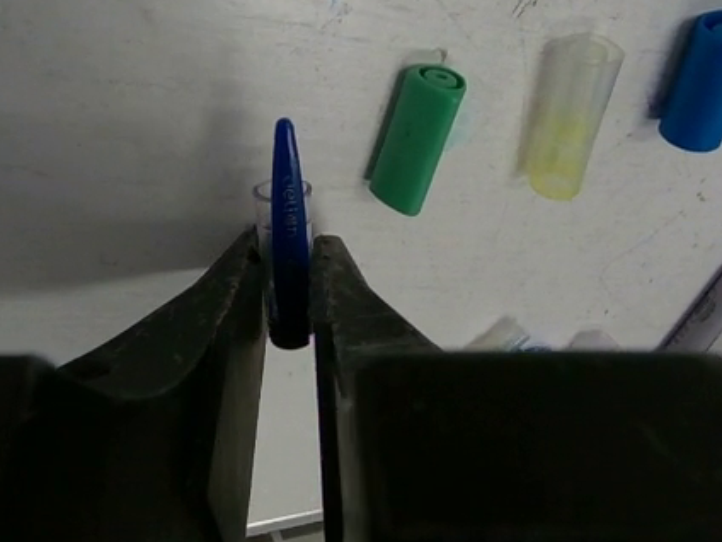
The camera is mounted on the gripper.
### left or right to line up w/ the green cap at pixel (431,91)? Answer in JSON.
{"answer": "right"}

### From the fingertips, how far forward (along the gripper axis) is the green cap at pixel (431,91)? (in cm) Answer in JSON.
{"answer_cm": 1.2}

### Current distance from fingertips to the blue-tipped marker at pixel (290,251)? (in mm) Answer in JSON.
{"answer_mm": 23}

